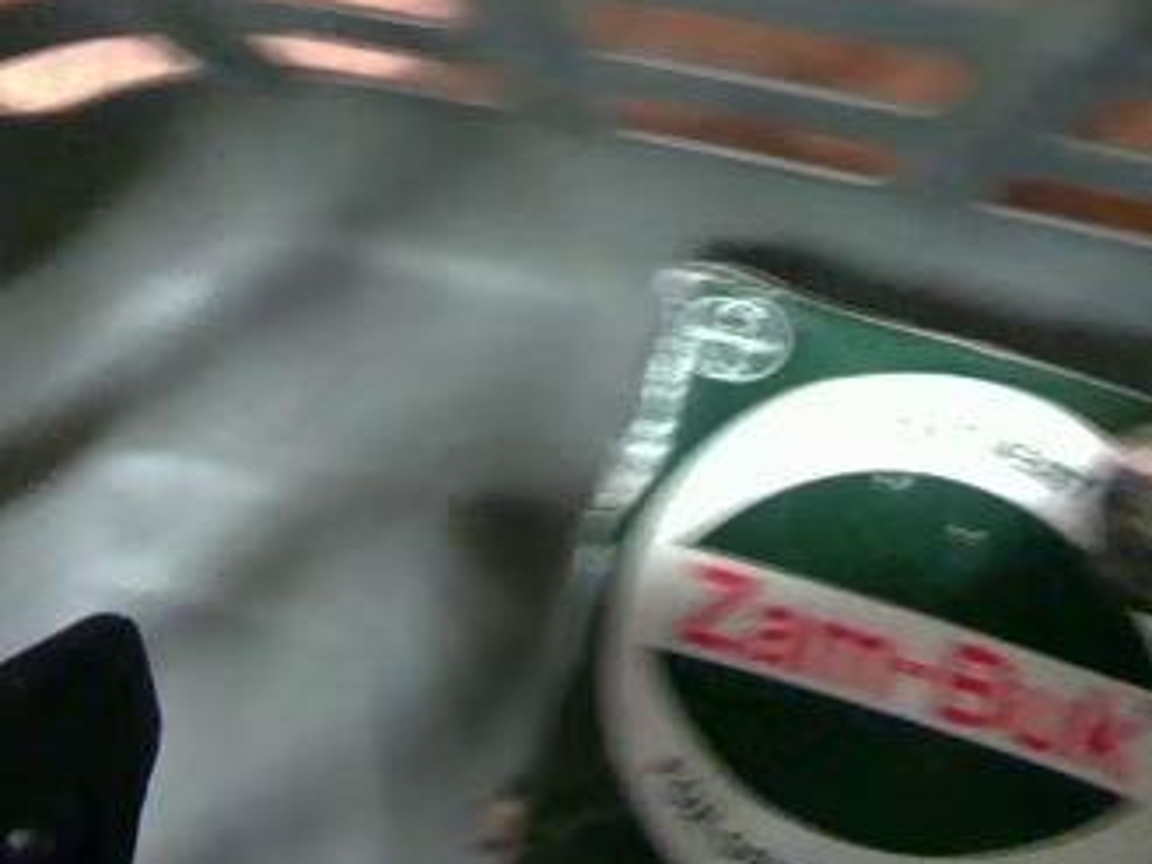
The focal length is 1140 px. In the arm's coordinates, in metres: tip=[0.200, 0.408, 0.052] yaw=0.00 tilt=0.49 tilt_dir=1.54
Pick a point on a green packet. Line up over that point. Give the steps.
Green packet: at (933, 557)
Going straight down, the gripper lands at: (668, 654)
Gap right in the image ≈ 0.024 m
Gap up in the image ≈ 0.009 m
Image right, in the arm's axes = (cos(yaw), sin(yaw)) = (cos(0.00), sin(0.00)) = (1.000, 0.000)
Image up, in the arm's axes = (-sin(yaw), cos(yaw)) = (0.000, 1.000)
Move = gap right * image right + gap up * image up = 0.024 * (1.000, 0.000) + 0.009 * (0.000, 1.000) = (0.024, 0.009) m
New position = tip + move = (0.200, 0.408) + (0.024, 0.009) = (0.224, 0.417) m
Length of the move = sqrt(0.024^2 + 0.009^2) = 0.026 m
Lined up before the move (within 0.02 m)? 0.026 >= 0.02, so no
